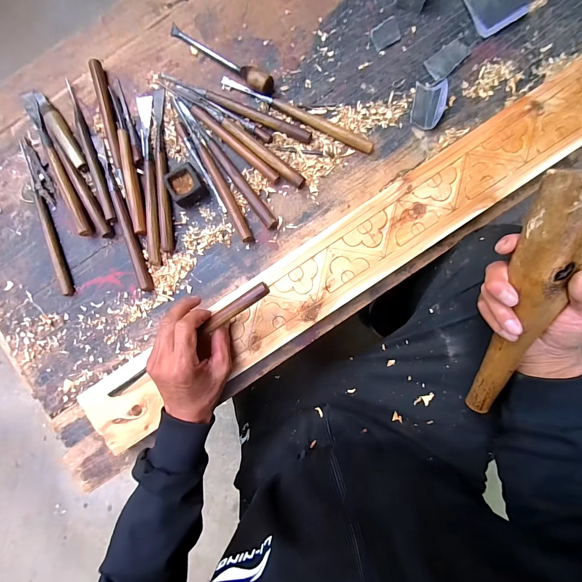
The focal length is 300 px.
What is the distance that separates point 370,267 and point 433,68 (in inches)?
12.38

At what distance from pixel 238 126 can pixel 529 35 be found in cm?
44.7

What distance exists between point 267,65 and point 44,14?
1.155m

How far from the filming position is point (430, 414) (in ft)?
1.346

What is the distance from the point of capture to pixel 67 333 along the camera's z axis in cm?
46.0

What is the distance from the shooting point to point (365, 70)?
1.483ft

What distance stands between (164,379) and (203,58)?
477 mm

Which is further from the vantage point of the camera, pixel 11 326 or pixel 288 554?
pixel 11 326

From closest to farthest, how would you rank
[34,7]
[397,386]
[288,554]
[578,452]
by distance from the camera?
[288,554] → [578,452] → [397,386] → [34,7]

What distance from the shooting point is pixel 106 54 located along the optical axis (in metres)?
0.479

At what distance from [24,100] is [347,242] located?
544 mm

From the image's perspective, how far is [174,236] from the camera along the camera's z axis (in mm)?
454

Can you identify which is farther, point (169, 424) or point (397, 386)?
point (397, 386)

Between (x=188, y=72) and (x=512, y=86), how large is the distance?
480mm

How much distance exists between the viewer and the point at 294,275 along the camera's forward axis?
40.7cm

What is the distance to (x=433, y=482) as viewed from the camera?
0.317 m

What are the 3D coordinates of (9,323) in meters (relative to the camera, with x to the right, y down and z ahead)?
(-0.439, 0.051, 0.470)

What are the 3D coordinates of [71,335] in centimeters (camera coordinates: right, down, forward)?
(-33.5, 6.9, 46.0)

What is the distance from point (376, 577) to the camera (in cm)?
19.8

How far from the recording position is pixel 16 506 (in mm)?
938

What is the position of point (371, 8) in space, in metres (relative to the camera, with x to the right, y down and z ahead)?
(0.122, -0.427, 0.458)

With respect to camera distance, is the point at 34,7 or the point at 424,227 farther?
the point at 34,7

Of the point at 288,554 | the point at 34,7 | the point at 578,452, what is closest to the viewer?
the point at 288,554
